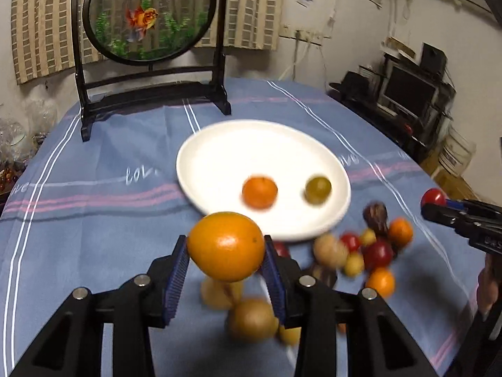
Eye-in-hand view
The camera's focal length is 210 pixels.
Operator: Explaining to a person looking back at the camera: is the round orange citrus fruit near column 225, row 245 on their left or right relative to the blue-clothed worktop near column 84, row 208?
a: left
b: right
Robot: a
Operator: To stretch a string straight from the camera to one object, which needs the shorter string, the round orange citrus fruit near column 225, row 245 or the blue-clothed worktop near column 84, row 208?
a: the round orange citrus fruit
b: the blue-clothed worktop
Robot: a
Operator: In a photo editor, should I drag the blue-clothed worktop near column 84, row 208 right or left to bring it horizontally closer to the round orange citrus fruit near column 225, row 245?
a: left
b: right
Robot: b
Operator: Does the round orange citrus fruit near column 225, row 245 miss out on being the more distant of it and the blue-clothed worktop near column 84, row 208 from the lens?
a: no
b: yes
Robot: b
